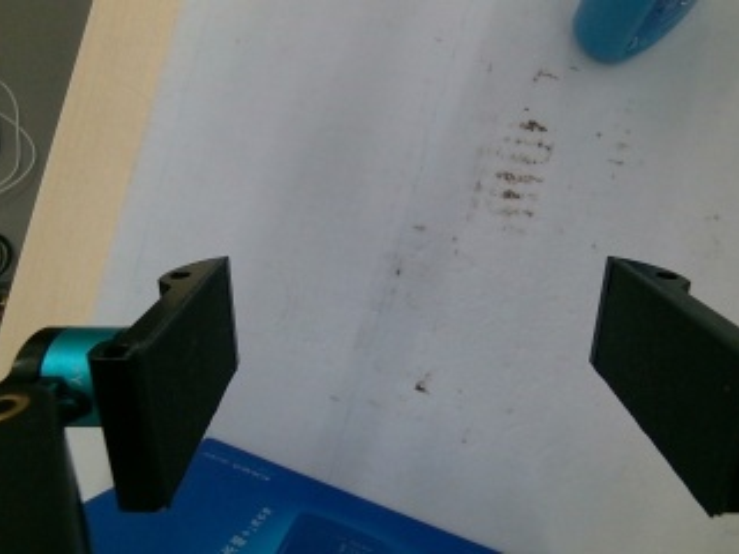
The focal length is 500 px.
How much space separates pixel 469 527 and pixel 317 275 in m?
0.190

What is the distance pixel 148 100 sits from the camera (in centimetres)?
38.7

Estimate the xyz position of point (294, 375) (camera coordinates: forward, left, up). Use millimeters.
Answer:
(341, 51, -67)

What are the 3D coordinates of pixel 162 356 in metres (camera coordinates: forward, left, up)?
(0.078, 0.032, -0.012)

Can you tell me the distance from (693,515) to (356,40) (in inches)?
14.41

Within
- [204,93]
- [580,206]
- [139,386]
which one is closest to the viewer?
[139,386]

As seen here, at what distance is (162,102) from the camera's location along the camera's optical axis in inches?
14.30

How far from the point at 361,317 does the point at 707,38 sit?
273mm

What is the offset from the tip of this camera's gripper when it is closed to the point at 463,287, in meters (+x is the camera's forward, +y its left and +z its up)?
(0.208, -0.050, 0.001)

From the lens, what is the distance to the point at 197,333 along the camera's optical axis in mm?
91

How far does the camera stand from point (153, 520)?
24.2 cm

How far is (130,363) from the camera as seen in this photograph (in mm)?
71

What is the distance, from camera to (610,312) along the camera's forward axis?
10.1 centimetres

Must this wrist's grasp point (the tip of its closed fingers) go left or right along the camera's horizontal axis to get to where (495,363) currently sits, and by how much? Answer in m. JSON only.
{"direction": "right", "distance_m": 0.069}

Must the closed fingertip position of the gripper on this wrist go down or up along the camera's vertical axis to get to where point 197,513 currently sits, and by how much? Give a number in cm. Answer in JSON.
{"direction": "down", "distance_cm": 11.5}

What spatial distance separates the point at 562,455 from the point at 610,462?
2.8 centimetres

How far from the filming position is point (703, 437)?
7.4 centimetres

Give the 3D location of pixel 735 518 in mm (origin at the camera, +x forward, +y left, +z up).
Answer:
(291, -215, -142)

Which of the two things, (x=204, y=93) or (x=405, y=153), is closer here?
(x=405, y=153)

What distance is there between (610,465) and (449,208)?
0.613ft

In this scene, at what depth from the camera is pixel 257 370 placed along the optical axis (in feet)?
1.134

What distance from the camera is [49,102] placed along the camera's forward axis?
1149 mm

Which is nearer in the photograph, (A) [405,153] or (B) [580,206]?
(B) [580,206]

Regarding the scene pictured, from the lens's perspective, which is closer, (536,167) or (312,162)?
(536,167)

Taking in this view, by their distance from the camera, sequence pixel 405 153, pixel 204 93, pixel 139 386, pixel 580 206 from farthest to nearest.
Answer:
1. pixel 204 93
2. pixel 405 153
3. pixel 580 206
4. pixel 139 386

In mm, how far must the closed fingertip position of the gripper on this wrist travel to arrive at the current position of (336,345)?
228

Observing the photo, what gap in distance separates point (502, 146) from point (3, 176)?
1.271 m
